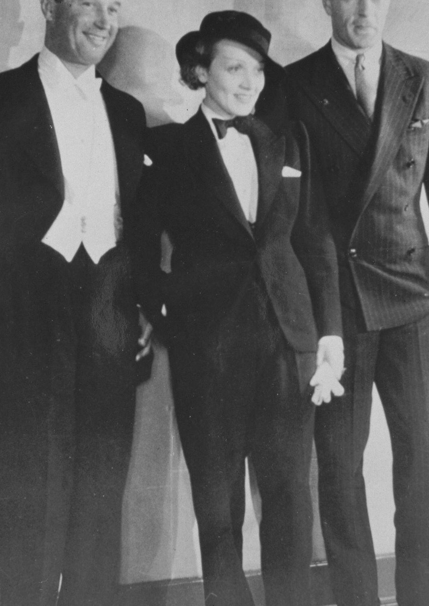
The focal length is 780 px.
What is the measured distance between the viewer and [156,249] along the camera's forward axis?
86.4 inches

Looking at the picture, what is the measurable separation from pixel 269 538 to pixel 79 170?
3.76ft

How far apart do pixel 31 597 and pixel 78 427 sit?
0.46 metres

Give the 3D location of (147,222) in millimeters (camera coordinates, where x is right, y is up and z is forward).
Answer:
(-188, 225, 2181)

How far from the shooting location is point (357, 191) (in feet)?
7.65

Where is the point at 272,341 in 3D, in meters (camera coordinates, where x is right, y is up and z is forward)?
(0.16, -0.11, 2.15)

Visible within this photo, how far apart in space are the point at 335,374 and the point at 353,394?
126 millimetres

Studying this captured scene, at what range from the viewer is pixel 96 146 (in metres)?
2.14

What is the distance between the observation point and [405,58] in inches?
96.3

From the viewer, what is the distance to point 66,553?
2106 millimetres

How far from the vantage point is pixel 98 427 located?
2115mm

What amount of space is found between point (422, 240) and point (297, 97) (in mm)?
578

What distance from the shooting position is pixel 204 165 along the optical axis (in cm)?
216

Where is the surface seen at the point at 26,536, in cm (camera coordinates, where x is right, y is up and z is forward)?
(-50, -62, 203)

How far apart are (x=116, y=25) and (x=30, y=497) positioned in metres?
1.30

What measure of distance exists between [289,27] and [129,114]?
0.63 m

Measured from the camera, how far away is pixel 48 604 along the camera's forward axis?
2.06 m

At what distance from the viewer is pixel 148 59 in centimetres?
236
